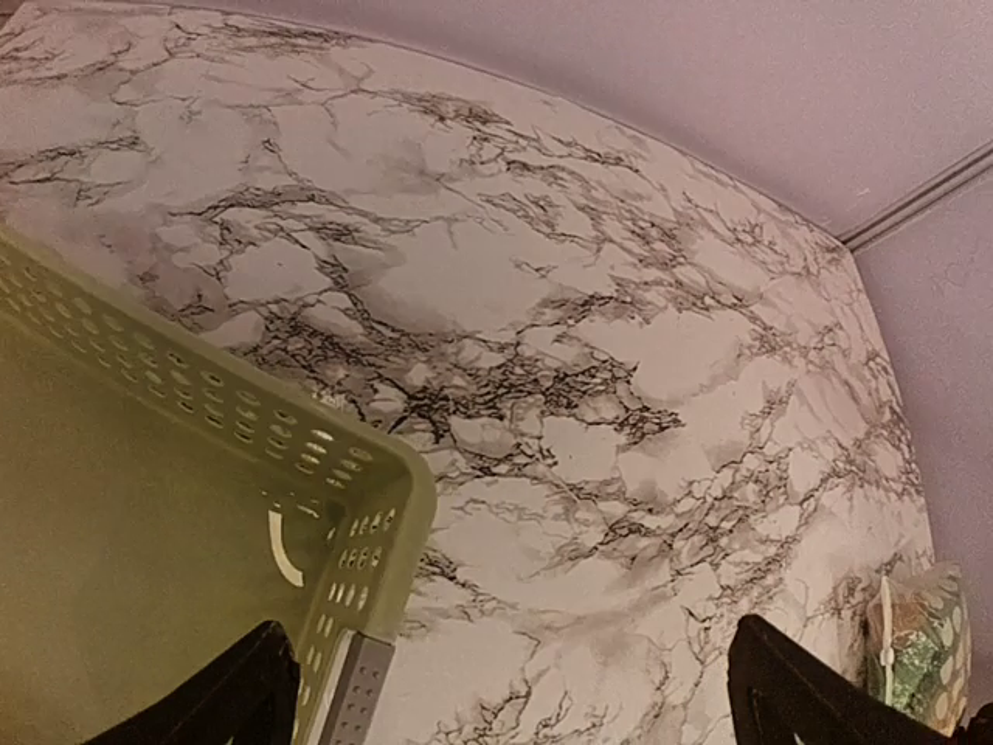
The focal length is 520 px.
How far must I translate sideways so my jaws align with the basket at (180, 489)?

left by 14.8 centimeters

Forward distance along the approach axis, fingertips to the basket at (180, 489)?

around 10.0 centimeters

